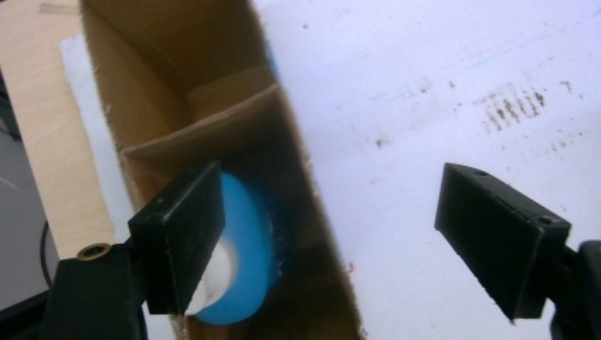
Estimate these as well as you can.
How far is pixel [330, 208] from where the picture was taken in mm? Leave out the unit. 326
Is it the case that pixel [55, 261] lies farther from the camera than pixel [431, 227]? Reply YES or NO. YES.
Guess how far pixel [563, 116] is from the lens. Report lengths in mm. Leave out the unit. 326
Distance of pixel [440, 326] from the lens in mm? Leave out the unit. 311
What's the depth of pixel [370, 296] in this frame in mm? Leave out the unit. 316
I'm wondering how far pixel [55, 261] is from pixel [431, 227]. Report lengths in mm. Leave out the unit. 1222
